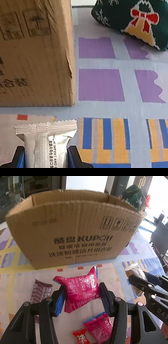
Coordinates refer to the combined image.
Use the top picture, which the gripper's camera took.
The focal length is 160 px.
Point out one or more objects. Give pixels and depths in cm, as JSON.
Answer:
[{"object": "silver snack packet", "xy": [45, 157], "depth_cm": 9.0}]

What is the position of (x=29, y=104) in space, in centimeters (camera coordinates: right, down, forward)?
(-6.7, 2.4, 19.0)

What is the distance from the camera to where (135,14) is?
0.250 metres

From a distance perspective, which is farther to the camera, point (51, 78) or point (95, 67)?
point (95, 67)

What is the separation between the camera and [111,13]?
0.282 meters

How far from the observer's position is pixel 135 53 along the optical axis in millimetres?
276

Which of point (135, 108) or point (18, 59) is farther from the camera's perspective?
point (135, 108)

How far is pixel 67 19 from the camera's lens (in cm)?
12.3

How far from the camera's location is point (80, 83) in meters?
0.228

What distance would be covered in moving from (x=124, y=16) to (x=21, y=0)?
8.55 inches

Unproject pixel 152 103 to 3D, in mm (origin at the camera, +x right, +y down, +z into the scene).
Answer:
(96, 22, 207)

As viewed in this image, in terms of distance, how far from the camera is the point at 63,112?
0.639 feet

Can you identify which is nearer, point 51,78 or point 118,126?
point 51,78

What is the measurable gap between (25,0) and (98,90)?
0.501ft

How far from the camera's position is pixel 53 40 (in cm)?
12.1

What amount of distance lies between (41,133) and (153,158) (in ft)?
0.431

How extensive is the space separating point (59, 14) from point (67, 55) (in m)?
0.039

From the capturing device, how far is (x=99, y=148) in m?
0.166
